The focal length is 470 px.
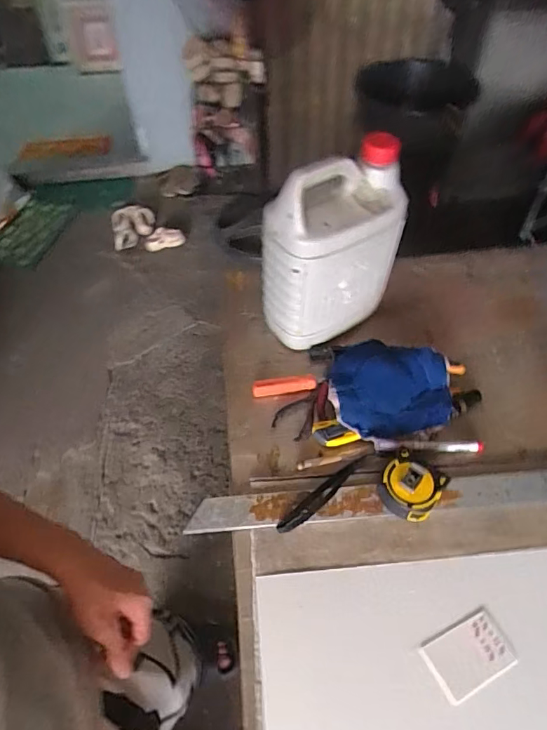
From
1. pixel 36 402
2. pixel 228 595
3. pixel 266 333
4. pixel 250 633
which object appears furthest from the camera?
pixel 36 402

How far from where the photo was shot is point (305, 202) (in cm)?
56.6

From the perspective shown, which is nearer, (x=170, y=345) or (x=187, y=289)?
(x=170, y=345)

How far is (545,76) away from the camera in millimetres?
1619

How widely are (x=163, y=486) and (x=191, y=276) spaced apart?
1040 mm

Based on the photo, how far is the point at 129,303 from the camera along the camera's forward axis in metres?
2.017

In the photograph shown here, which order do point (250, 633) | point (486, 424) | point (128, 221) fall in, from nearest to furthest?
point (250, 633), point (486, 424), point (128, 221)

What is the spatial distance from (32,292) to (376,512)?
7.012 ft

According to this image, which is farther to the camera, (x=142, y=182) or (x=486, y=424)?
(x=142, y=182)

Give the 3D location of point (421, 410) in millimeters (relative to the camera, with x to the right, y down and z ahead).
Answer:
(190, 59, 605)

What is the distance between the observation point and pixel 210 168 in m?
2.403

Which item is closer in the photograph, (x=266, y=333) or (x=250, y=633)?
(x=250, y=633)

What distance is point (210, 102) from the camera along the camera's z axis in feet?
7.420

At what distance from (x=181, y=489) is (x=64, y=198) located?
1.820 m

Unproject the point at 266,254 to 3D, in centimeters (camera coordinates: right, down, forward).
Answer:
(-0.9, -14.0, 59.9)

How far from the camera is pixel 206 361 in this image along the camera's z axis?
69.19 inches

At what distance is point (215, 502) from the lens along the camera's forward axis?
55.7cm

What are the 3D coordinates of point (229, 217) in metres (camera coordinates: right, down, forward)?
(-0.216, -0.723, 2.319)

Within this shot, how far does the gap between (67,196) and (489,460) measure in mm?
2531

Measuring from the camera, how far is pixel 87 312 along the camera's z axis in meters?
2.109

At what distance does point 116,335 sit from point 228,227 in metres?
0.766

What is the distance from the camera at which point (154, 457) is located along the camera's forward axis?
1.505 metres

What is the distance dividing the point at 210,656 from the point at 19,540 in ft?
3.073
